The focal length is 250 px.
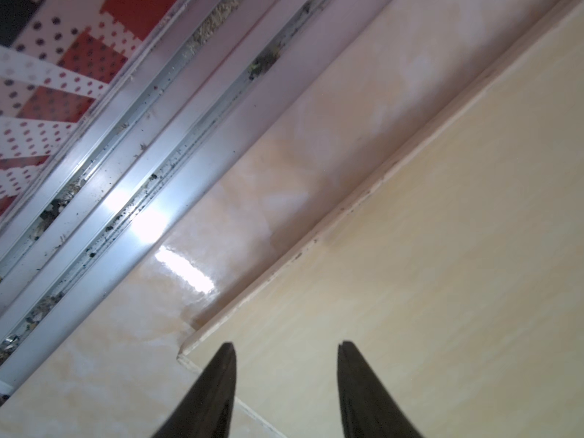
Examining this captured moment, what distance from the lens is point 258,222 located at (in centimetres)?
13.4

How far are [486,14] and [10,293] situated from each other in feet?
1.07

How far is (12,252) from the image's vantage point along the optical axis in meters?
0.17

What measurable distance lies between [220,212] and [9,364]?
172mm

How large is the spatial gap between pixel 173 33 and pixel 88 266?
0.469 ft

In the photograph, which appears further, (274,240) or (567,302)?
(567,302)

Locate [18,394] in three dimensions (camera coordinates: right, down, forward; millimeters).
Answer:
(-161, 96, 142)

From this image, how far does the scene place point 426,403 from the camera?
17.1cm

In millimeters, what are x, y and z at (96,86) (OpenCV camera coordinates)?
(-114, -72, 141)

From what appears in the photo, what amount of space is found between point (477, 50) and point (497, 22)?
14mm

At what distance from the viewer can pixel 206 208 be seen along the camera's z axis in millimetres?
128

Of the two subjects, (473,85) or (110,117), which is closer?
(473,85)

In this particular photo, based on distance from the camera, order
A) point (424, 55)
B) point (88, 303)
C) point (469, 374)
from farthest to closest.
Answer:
point (469, 374) → point (88, 303) → point (424, 55)

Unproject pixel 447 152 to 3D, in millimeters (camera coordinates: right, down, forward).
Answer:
(80, -32, 130)

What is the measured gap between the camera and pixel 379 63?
0.12m

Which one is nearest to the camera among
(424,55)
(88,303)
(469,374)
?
(424,55)

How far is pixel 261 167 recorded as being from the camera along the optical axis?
0.414 ft

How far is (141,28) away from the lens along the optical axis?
0.13 m

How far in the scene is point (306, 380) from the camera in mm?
160

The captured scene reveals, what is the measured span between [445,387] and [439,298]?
6.5cm

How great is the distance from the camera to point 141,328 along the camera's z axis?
0.462ft

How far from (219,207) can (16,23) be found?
0.310 ft

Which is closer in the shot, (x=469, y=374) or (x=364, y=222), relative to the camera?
(x=364, y=222)
